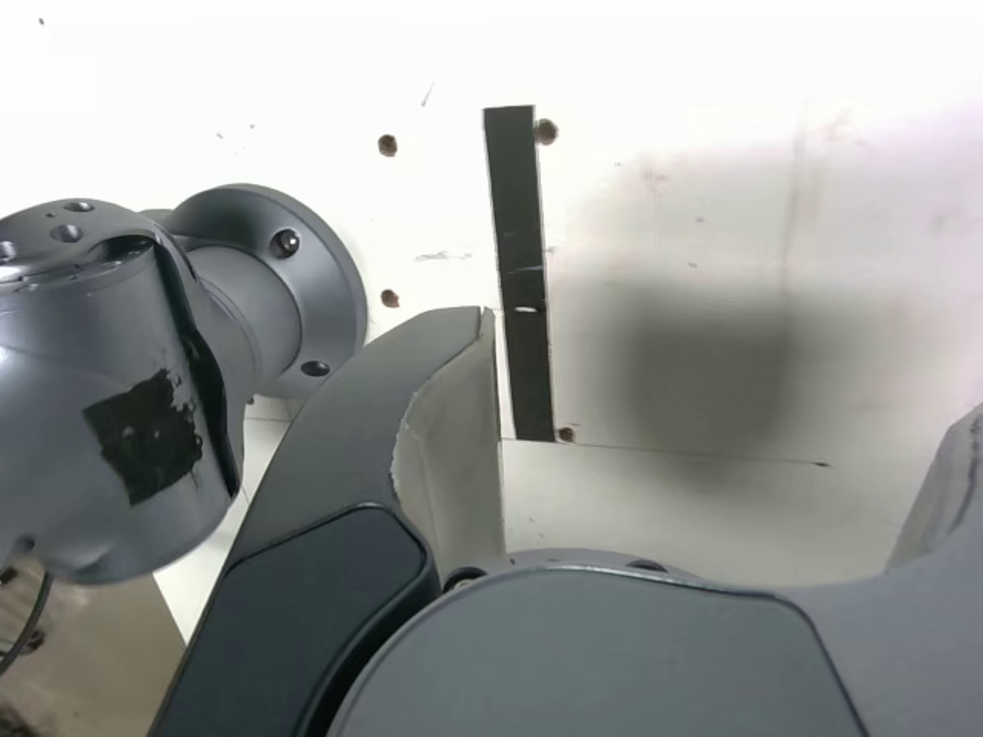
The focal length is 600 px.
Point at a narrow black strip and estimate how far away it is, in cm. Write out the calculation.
Position in the image: (521, 261)
Edges: (507, 106), (535, 441)
Size in the image = √((535 − 507)² + (441 − 106)²) = 336 px
Actual size ≈ 14.9 cm
Distance from the camera = focal length × actual size ÷ size in the image = 600 × 14.9 ÷ 336 = 26.6 cm
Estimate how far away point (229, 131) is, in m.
0.253
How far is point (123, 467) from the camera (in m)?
0.181
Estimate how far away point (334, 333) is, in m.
0.271
